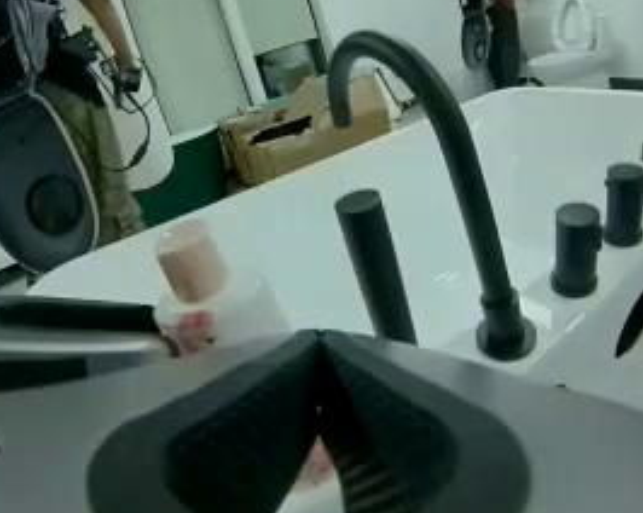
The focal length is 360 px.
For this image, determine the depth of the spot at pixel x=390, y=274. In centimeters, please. 23.3
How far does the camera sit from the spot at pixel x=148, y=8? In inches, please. 98.0
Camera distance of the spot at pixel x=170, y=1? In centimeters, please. 252.7
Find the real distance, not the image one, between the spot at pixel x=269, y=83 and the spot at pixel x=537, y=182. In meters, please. 2.825
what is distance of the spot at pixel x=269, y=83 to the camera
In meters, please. 3.186
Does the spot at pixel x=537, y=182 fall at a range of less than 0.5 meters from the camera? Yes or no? no
